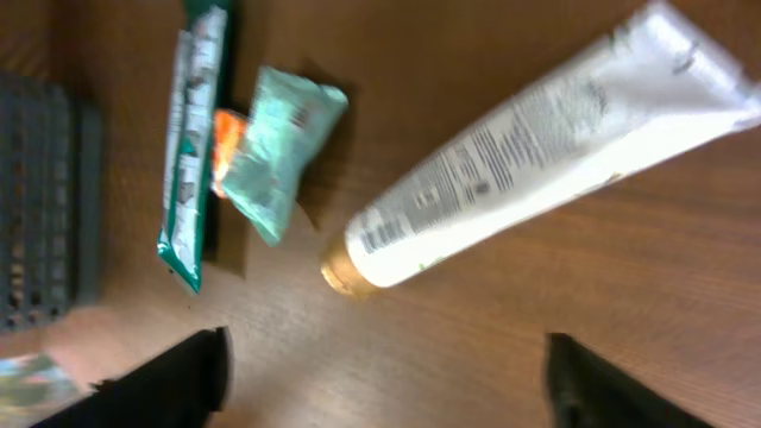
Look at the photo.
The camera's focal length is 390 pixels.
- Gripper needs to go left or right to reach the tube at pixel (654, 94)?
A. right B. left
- A.
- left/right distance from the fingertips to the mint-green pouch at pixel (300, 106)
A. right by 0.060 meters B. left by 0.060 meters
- B.
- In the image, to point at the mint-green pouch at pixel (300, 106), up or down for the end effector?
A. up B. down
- A.
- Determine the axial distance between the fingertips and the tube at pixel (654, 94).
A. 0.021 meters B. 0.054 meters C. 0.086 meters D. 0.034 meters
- C.
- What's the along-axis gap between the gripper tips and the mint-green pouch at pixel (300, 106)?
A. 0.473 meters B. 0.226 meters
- B.
